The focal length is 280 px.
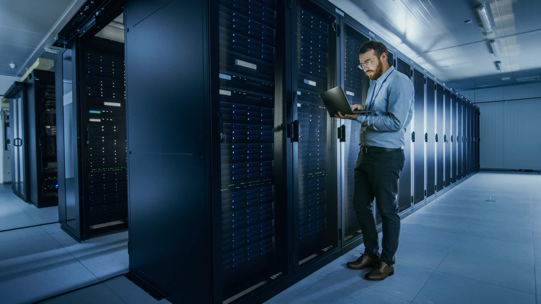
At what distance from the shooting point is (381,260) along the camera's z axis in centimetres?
193

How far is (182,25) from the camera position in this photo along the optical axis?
59.1 inches

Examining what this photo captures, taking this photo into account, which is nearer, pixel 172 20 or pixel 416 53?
pixel 172 20

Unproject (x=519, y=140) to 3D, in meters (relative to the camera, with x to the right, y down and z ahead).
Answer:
(8.71, -0.40, 9.65)

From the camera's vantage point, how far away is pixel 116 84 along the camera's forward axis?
10.4ft

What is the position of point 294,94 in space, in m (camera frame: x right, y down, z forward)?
(0.17, -0.39, 1.88)

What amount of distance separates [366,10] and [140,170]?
373 centimetres

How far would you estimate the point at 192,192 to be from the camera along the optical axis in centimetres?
146

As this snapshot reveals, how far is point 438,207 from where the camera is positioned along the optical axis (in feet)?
14.0

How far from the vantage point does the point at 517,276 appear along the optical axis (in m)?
1.92

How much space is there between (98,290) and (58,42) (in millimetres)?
2730

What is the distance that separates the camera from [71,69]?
2934 mm

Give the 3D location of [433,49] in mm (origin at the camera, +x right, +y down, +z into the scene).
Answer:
(3453, -2171, 5840)

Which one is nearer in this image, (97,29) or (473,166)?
(97,29)

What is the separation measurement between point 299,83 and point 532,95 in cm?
1146

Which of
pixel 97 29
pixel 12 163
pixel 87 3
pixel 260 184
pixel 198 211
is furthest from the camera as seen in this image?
pixel 12 163

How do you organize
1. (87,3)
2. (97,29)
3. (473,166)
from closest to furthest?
(87,3) < (97,29) < (473,166)

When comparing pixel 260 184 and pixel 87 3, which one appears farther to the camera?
pixel 87 3

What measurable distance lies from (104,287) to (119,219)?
4.95 feet

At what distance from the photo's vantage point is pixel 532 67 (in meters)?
7.46

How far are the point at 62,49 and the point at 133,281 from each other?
9.02 ft

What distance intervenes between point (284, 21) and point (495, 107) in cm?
1162

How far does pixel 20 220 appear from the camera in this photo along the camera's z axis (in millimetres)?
3682
